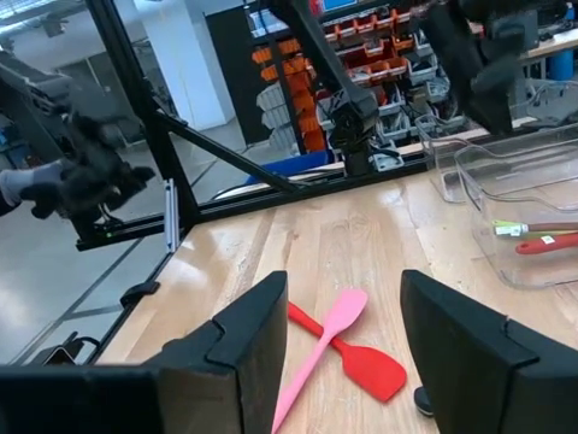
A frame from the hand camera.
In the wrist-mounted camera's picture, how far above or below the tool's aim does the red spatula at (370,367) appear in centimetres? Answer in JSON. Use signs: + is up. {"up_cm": -19.3}
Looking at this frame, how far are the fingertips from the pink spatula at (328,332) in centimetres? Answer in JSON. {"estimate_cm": 30.1}
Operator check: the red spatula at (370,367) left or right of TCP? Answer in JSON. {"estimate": "right"}
